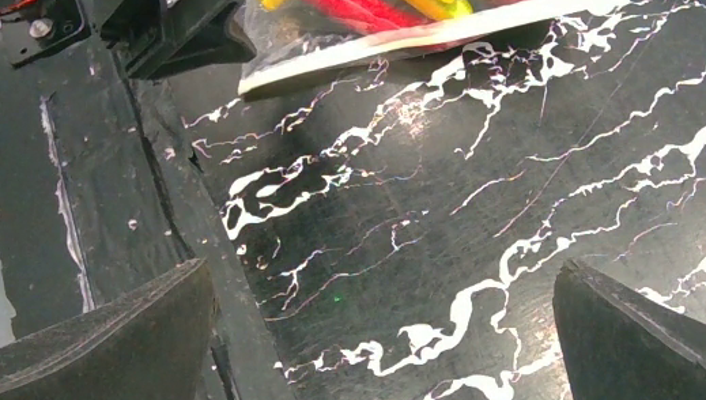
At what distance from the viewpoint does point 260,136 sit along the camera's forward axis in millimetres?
416

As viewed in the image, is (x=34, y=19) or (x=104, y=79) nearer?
(x=104, y=79)

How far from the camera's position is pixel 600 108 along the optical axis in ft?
1.186

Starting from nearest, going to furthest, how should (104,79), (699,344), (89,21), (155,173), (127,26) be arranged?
(699,344), (127,26), (155,173), (104,79), (89,21)

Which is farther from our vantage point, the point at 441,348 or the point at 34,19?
the point at 34,19

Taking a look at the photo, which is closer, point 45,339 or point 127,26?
point 45,339

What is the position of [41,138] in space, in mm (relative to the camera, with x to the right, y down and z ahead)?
(-237, -47, 463)

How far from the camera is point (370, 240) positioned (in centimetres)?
36.3

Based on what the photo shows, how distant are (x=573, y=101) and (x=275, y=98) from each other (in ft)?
0.671

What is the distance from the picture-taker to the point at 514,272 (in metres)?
0.333

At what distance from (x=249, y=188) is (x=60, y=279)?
0.459 ft

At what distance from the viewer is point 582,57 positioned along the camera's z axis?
1.246ft

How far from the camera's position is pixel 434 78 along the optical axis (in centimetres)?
40.1

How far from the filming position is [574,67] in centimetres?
37.8

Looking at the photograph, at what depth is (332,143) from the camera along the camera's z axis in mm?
398

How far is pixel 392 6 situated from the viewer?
1.321 feet

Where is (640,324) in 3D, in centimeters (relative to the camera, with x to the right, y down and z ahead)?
(4.9, 2.1, 9.7)

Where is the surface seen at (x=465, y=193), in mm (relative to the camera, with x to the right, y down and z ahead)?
(70, -4, 360)

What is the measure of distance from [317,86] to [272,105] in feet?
0.114

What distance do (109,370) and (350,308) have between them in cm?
25.8

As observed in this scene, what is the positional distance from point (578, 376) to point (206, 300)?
0.089 meters

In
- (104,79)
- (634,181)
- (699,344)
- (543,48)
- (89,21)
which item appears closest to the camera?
(699,344)

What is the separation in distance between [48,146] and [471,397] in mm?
358
